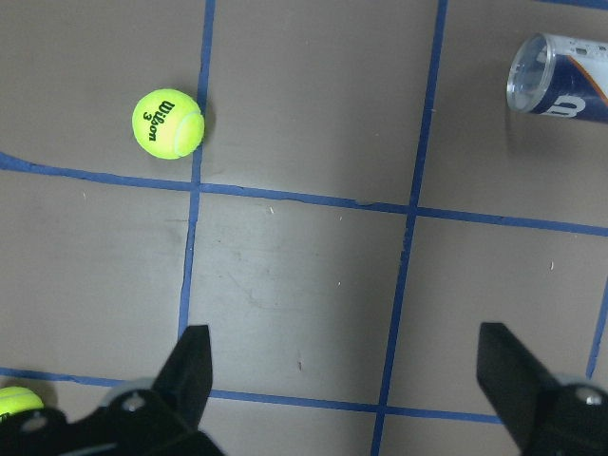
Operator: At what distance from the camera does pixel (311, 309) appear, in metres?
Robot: 0.504m.
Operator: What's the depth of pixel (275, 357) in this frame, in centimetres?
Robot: 51.1cm.
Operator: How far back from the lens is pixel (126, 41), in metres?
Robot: 0.458m.
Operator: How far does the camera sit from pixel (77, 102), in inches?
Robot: 18.3in.
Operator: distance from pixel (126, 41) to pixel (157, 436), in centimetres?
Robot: 46.9cm.
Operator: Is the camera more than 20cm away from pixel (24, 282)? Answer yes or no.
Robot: Yes.
